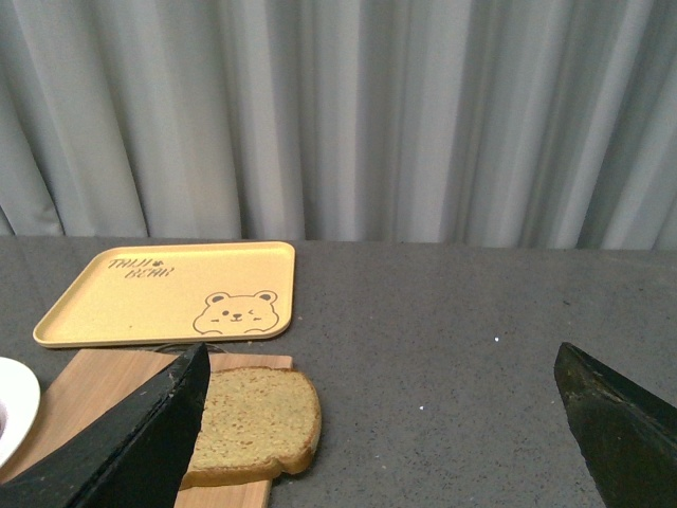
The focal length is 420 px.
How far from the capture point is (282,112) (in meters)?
0.62

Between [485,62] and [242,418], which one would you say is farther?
[485,62]

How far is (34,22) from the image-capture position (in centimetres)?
53.4

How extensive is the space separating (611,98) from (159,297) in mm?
678

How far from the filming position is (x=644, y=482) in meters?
0.07

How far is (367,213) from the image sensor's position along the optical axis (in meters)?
0.71

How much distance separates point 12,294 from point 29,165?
22.0 cm

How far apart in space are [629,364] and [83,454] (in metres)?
0.54

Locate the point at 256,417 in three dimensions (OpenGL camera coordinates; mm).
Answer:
(-71, -137, -364)

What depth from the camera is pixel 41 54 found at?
55.3cm

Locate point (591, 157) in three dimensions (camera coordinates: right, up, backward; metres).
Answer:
(0.373, 0.151, -0.616)

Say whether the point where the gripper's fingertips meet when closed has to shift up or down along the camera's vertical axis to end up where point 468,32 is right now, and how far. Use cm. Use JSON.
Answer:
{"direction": "up", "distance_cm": 32.3}

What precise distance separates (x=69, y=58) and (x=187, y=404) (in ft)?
2.14

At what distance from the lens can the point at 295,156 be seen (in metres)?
0.67

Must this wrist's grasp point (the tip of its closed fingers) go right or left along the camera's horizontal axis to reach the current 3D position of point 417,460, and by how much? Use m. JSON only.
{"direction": "right", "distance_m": 0.059}

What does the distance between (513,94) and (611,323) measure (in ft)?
1.11

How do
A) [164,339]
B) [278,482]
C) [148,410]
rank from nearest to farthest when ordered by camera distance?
1. [148,410]
2. [278,482]
3. [164,339]

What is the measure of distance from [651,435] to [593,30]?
2.162ft

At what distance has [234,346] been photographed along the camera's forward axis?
487mm

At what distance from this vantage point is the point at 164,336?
49.4 cm

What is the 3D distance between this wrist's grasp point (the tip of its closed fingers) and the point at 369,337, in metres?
0.41

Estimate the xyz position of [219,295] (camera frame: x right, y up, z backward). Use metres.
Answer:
(-0.162, -0.050, -0.573)

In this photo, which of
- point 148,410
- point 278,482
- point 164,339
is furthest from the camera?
point 164,339

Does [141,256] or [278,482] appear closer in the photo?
[278,482]

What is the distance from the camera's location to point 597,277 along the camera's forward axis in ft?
2.02

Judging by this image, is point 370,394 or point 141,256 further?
point 141,256

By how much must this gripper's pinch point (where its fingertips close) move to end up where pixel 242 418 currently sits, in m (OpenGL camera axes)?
(-0.091, -0.116, -0.264)
